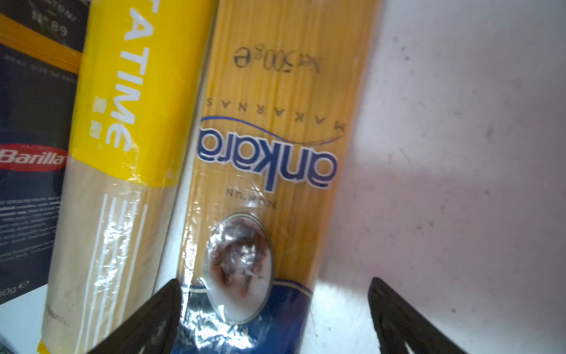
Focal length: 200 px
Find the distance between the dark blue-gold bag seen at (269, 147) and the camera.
4.0 inches

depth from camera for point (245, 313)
4.1 inches

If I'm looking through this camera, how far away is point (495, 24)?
3.7 inches

